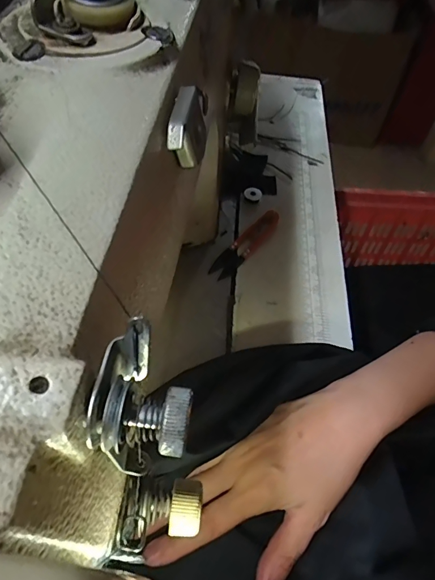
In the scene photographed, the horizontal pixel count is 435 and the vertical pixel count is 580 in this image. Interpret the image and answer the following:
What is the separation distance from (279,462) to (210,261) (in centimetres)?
21.1

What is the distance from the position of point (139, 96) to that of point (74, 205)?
0.062 m

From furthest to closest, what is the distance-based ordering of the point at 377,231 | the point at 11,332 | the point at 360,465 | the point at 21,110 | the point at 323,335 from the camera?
the point at 377,231, the point at 323,335, the point at 360,465, the point at 21,110, the point at 11,332

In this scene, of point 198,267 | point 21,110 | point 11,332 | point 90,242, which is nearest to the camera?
point 11,332

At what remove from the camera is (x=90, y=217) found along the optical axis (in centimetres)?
11.1

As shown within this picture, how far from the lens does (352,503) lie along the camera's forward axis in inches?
10.72

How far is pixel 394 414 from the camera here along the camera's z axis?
10.77 inches

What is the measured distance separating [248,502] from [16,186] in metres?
0.230

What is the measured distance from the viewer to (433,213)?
81.0cm

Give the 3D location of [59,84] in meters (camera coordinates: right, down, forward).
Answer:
(-0.054, -0.071, 0.141)

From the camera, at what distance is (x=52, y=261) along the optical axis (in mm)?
100

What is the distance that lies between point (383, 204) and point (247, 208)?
0.466 metres

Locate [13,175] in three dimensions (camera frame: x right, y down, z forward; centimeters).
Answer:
(-5.6, -3.2, 11.3)

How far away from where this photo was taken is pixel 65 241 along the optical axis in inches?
4.10

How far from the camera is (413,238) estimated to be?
873 mm

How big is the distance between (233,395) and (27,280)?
22.1cm

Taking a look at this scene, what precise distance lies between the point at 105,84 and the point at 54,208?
2.46 inches

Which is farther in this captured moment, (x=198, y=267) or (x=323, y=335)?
(x=198, y=267)

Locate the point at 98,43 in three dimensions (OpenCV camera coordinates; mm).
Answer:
(-45, -94, 156)

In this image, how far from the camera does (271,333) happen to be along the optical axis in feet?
1.206

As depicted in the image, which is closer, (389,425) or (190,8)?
(190,8)

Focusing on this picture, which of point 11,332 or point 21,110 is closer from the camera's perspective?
point 11,332

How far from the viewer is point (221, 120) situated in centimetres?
37.8
